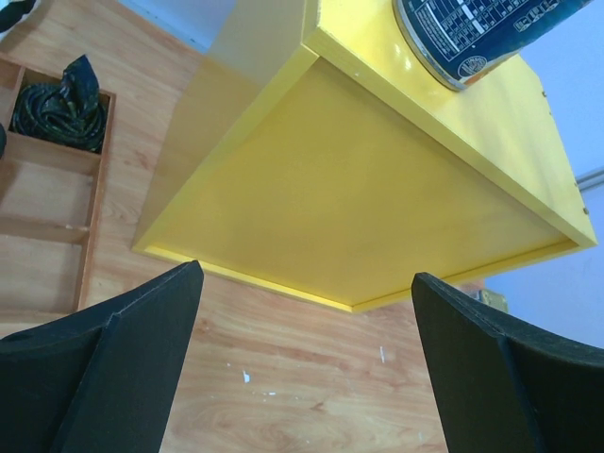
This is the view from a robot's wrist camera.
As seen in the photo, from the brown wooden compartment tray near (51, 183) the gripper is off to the right.
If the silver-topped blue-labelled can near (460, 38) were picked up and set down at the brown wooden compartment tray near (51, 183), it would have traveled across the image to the left.
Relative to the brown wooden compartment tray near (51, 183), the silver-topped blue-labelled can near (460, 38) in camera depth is closer.
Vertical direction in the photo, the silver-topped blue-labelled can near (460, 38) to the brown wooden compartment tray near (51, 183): down.
